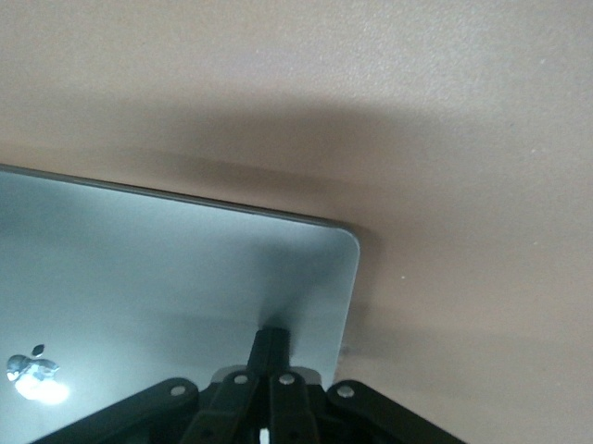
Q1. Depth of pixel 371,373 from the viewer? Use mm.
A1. About 170 mm from the camera.

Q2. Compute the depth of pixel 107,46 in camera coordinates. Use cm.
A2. That's 13.7 cm.

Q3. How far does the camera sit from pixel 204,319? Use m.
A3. Around 0.161 m.

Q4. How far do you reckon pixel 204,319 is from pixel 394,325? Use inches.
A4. 3.4 in

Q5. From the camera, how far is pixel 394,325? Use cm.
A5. Its depth is about 16.1 cm.

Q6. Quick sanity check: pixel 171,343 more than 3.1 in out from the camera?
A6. Yes

